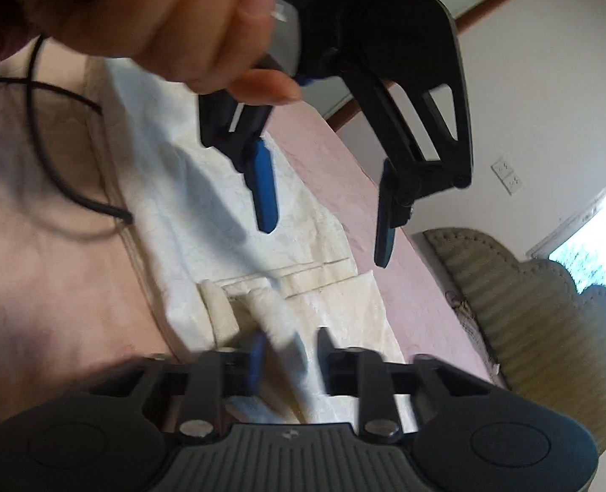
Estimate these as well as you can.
The spot at (546,258) appears at a camera distance of 119 cm.
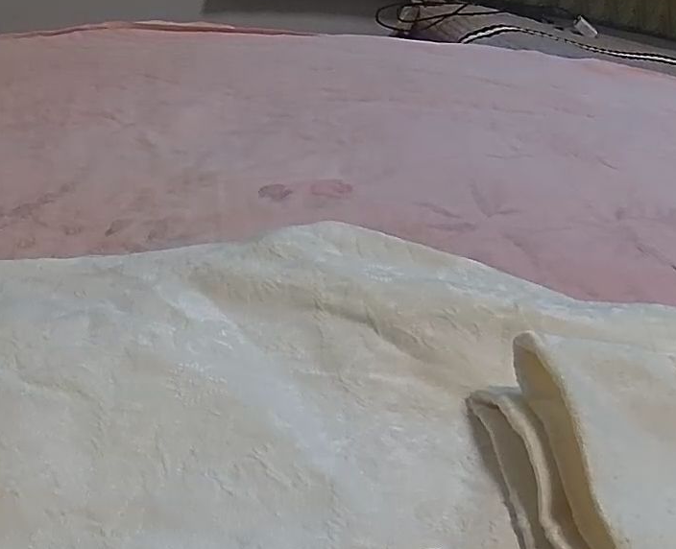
The spot at (583,456) appears at a camera distance of 17 cm.
